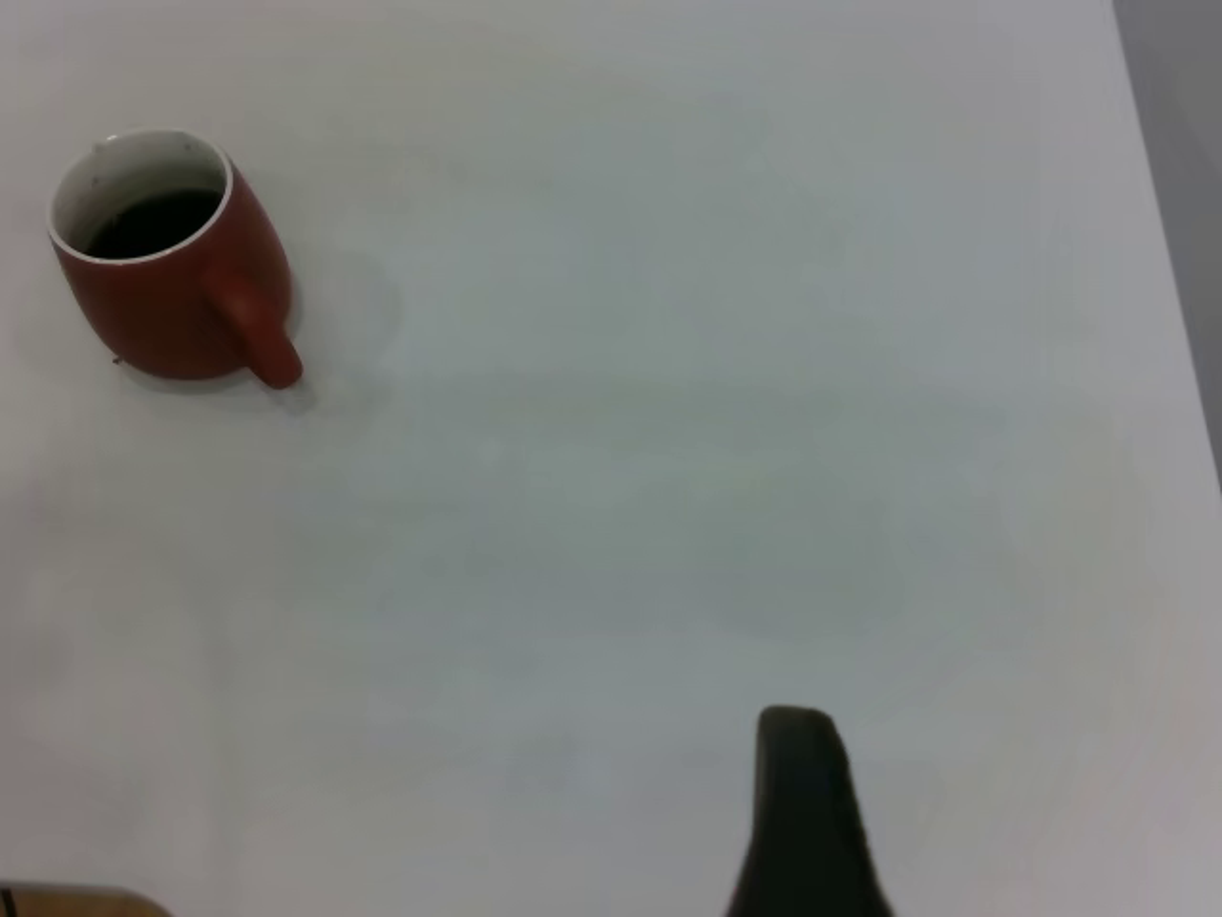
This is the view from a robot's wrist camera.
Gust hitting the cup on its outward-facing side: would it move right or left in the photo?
Right
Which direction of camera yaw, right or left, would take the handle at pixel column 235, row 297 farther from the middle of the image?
Right
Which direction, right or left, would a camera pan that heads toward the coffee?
Left
